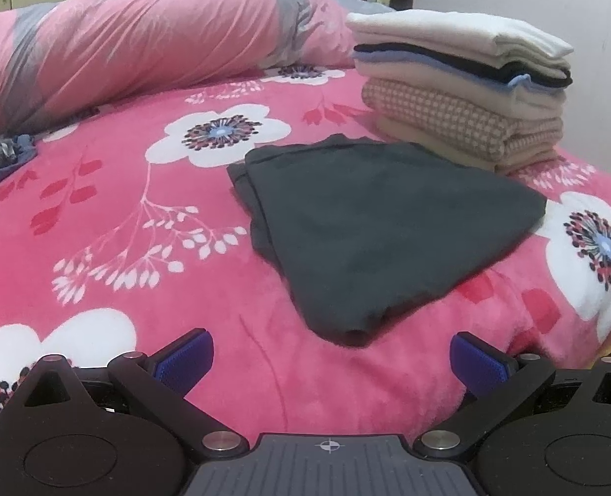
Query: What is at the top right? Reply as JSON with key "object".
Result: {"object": "stack of folded clothes"}
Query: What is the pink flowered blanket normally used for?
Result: Keeping warm in bed
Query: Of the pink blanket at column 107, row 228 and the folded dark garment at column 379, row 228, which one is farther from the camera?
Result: the pink blanket
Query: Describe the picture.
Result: A robot gripper faces a folded dark grey garment lying on a pink floral blanket, with a stack of folded clothes behind it.
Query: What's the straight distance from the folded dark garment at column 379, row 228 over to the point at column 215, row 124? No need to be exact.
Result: 0.41 m
